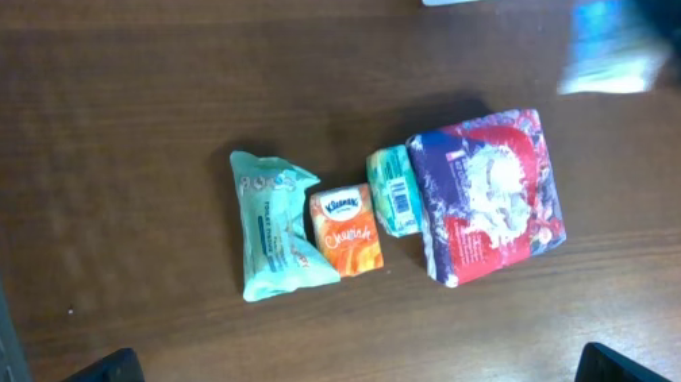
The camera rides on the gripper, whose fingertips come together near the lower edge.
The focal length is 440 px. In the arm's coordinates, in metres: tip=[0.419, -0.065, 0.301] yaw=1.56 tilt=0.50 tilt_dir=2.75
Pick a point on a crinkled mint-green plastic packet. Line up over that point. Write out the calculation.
Crinkled mint-green plastic packet: pixel (285, 263)
Where the gripper would land: (296, 258)
Offset right in the picture: about -0.009 m
Offset up in the picture: about -0.005 m
Picture right, in the arm's axes = (cos(yaw), sin(yaw)) = (cos(1.56), sin(1.56)) = (0.011, 1.000)
Picture up, in the arm's axes = (-sin(yaw), cos(yaw)) = (-1.000, 0.011)
Move = offset right * picture right + offset up * picture up = -0.009 * (0.011, 1.000) + (-0.005) * (-1.000, 0.011) = (0.005, -0.009) m
Target = tip + move = (0.419, -0.065) + (0.005, -0.009) = (0.424, -0.074) m
Distance to move = sqrt(0.005^2 + (-0.009)^2) = 0.010 m
Lined up before moving (within 0.02 m)? 0.010 < 0.02, so yes
